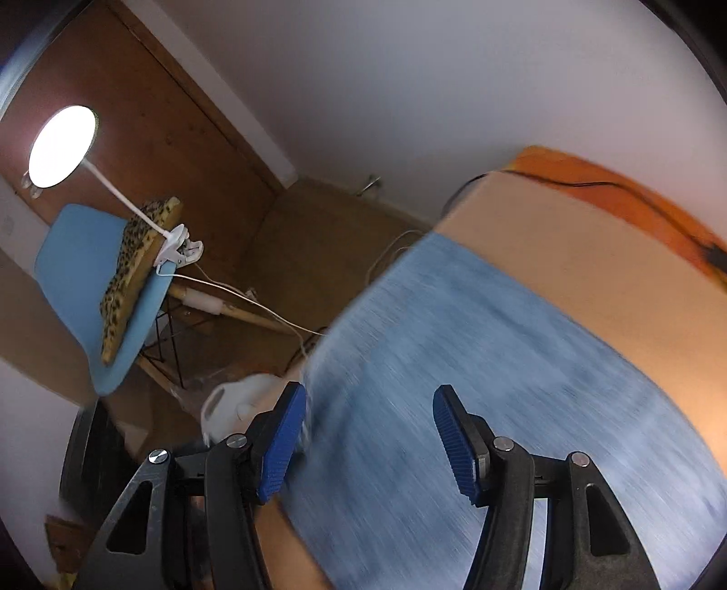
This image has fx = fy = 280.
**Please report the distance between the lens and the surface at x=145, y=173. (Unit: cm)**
78.8 centimetres.

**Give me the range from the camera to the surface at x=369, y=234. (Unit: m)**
0.824 metres.

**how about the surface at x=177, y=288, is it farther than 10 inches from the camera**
Yep.

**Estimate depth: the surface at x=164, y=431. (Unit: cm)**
91.1 centimetres.

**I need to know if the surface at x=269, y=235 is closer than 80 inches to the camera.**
Yep.

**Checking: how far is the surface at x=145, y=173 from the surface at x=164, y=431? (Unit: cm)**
110.5 centimetres.

